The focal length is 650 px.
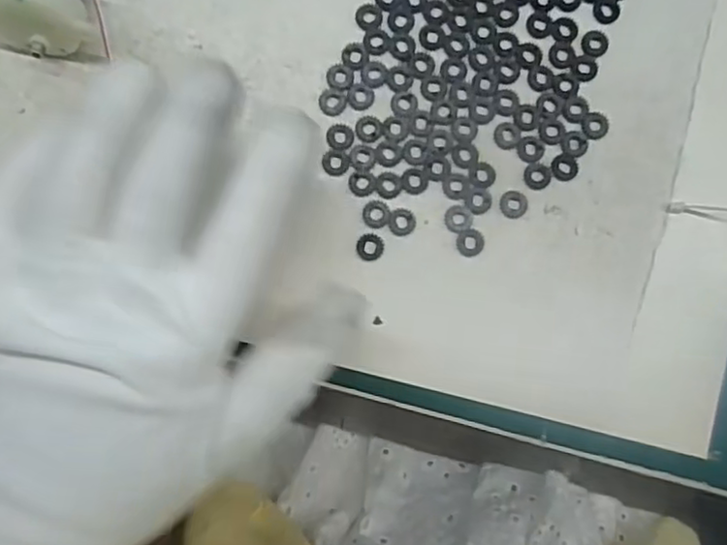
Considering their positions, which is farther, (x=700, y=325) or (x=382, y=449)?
(x=382, y=449)

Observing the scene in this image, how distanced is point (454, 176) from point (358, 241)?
0.045 meters

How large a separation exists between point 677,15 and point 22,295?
258 millimetres

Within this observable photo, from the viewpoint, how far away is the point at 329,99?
0.818 ft

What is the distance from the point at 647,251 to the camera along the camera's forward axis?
0.252 meters

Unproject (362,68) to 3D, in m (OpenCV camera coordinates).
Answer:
(0.000, -0.080, 0.250)

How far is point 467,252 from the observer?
9.75 inches

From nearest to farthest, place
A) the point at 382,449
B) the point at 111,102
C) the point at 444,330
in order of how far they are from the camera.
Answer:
the point at 111,102 → the point at 444,330 → the point at 382,449

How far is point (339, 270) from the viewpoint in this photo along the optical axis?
0.246 meters

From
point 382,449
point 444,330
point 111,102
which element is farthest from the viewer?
point 382,449

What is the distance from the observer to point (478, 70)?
0.826 feet

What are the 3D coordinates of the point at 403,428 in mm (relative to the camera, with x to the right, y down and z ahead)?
(23, 87, 369)

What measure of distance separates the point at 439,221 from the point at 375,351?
5.6 centimetres

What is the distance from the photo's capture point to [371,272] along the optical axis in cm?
24.8

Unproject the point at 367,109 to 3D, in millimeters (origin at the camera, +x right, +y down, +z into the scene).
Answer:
(2, -64, 251)

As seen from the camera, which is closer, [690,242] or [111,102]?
[111,102]

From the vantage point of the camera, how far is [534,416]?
0.249m

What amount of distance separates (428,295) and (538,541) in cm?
12.4

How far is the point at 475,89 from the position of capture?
25.1 cm

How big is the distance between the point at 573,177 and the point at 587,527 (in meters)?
0.171

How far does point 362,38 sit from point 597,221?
11.6 cm

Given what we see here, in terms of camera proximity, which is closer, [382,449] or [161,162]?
[161,162]

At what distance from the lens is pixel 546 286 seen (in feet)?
0.823
